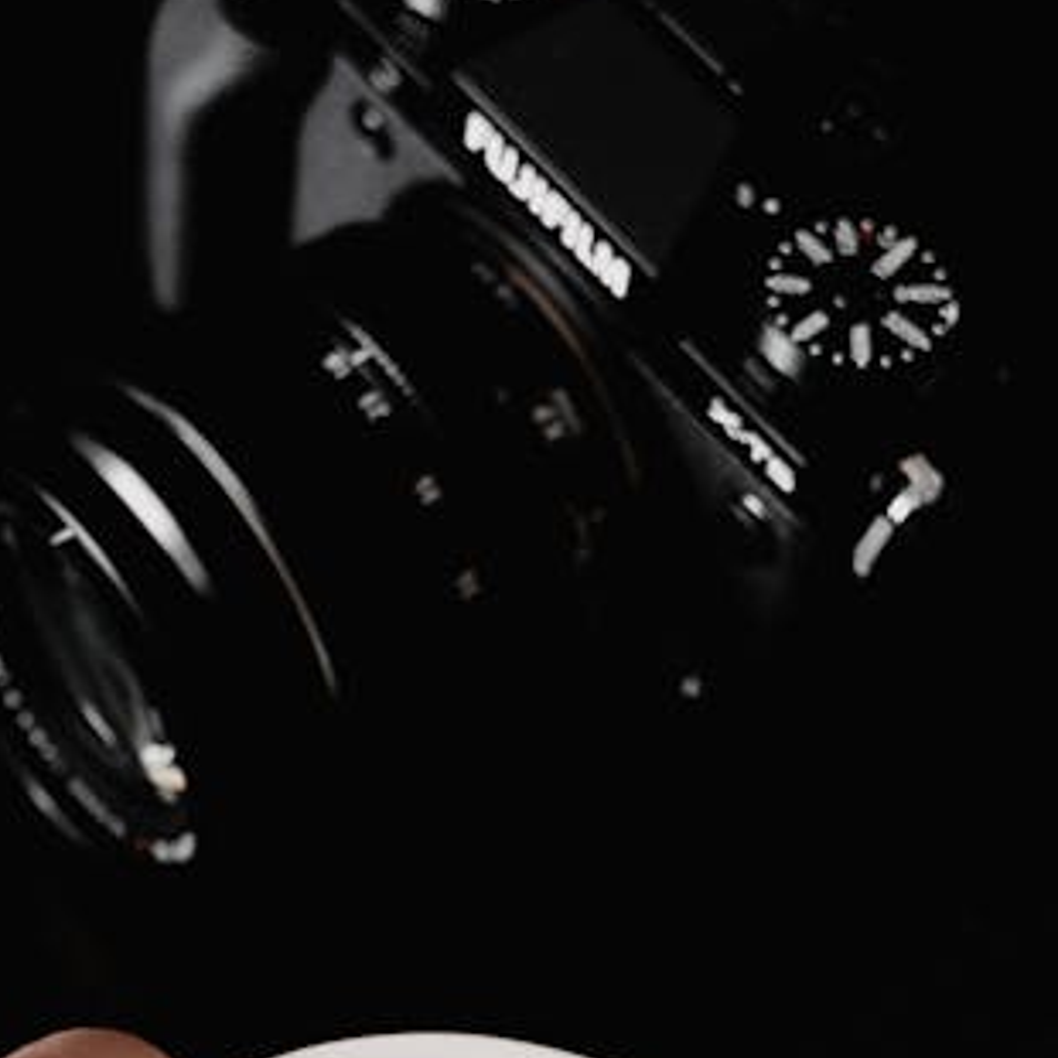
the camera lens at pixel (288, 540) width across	5.6 centimeters
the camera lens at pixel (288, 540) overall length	8.0 centimeters
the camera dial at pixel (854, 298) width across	2.1 centimeters
